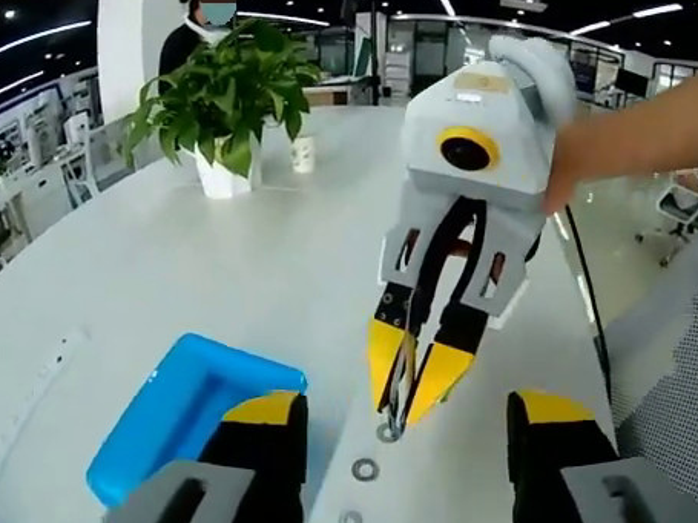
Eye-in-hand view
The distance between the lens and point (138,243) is 49.7 cm.
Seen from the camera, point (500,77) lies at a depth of 11.5 cm.
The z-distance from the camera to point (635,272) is 142.9 cm.
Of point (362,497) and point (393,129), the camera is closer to point (362,497).
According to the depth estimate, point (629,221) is 195.0 cm from the camera.
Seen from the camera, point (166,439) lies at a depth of 20.9 cm.
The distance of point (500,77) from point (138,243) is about 59.2 cm.
